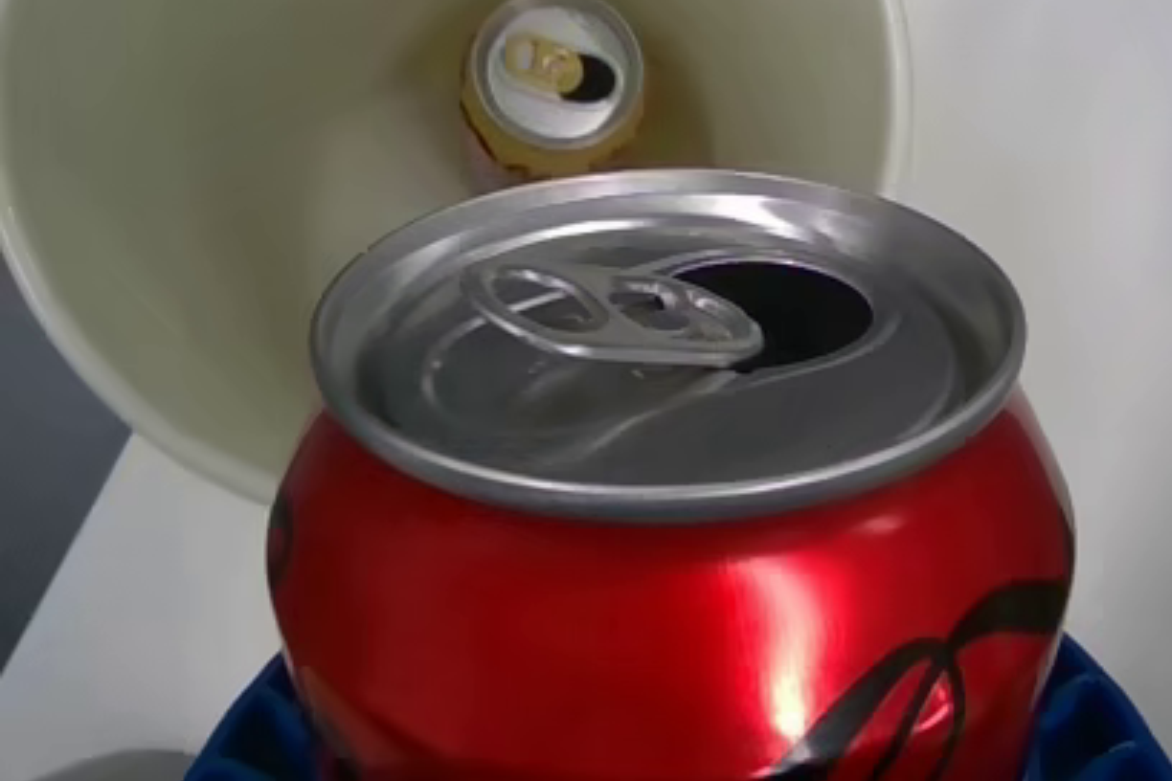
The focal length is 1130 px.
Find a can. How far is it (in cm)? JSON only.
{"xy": [538, 84], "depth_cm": 36.8}
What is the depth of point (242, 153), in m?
0.37
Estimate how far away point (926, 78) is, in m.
0.53
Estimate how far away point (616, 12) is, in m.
0.38
